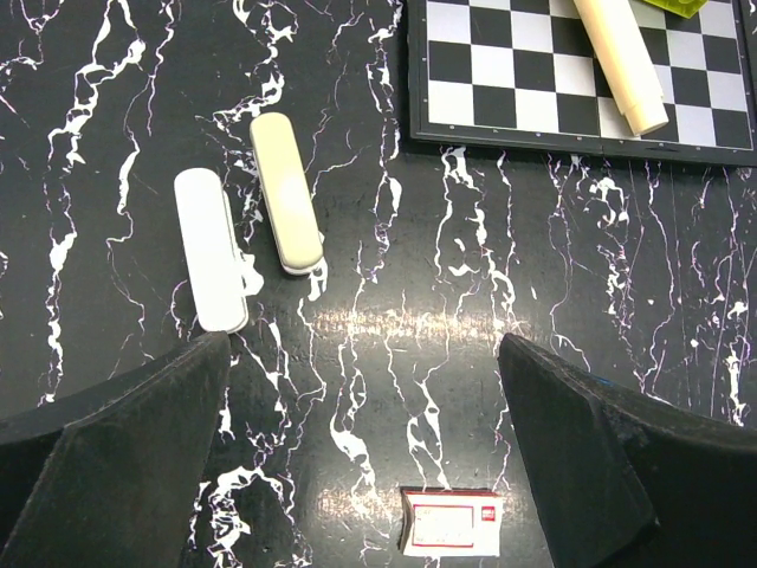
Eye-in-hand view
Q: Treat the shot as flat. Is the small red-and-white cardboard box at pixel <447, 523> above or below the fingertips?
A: below
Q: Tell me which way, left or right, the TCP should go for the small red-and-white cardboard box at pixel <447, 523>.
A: right
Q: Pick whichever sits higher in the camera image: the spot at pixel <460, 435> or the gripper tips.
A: the gripper tips
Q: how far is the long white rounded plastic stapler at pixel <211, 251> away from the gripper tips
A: about 0.174 m
